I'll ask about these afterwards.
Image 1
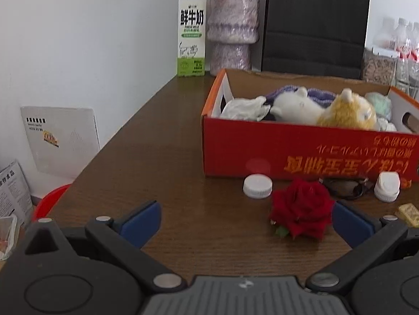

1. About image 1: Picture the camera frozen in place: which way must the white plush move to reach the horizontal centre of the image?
left
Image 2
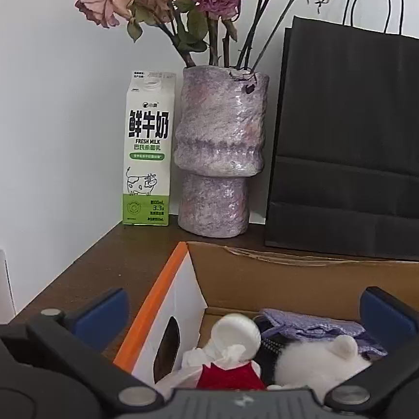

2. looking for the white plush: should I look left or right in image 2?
right
